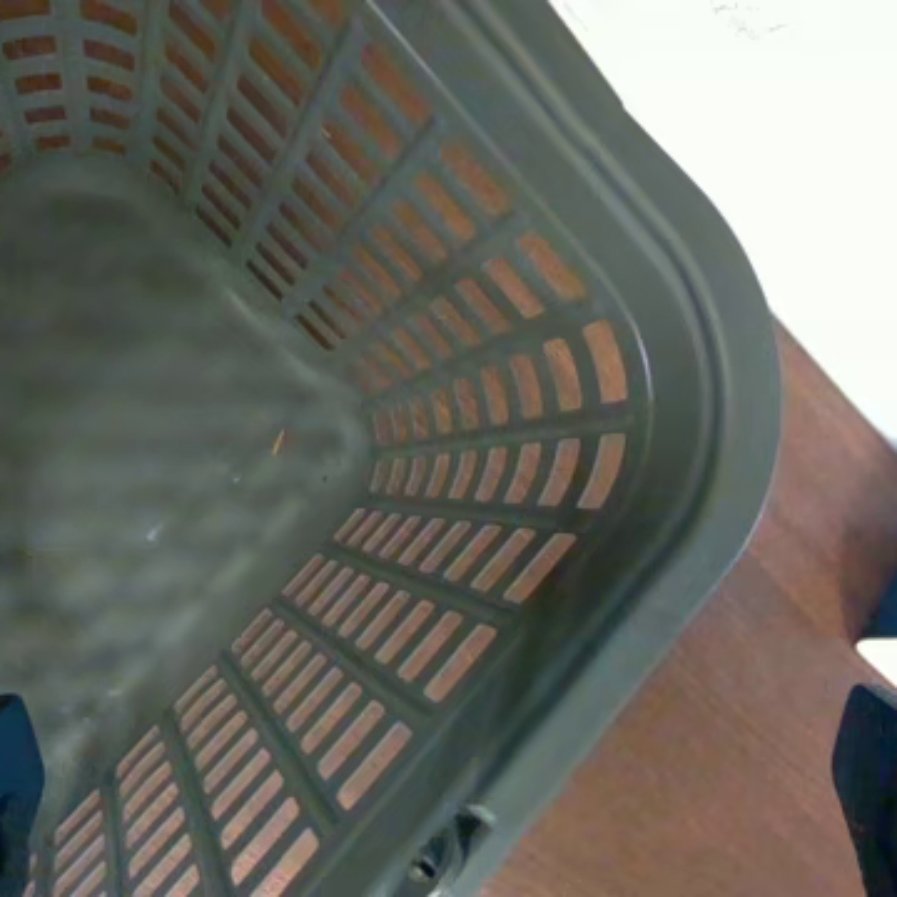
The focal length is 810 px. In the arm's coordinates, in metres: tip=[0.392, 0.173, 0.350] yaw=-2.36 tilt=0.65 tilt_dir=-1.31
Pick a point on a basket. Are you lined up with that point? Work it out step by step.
Basket: at (250, 444)
Spot straight below the gripper: (208, 576)
Offset right in the image ~ 0.019 m
Offset up in the image ~ 0.069 m
Image right, in the arm's axes = (cos(yaw), sin(yaw)) = (cos(-2.36), sin(-2.36)) = (-0.710, -0.704)
Image up, in the arm's axes = (-sin(yaw), cos(yaw)) = (0.704, -0.710)
Move = offset right * image right + offset up * image up = 0.019 * (-0.710, -0.704) + 0.069 * (0.704, -0.710) = (0.035, -0.062) m
Goal = tip + move = (0.392, 0.173) + (0.035, -0.062) = (0.427, 0.111) m
Distance to move = sqrt(0.035**2 + (-0.062)**2) = 0.071 m
Lined up (within 0.02 m)? 0.071 >= 0.02, so no
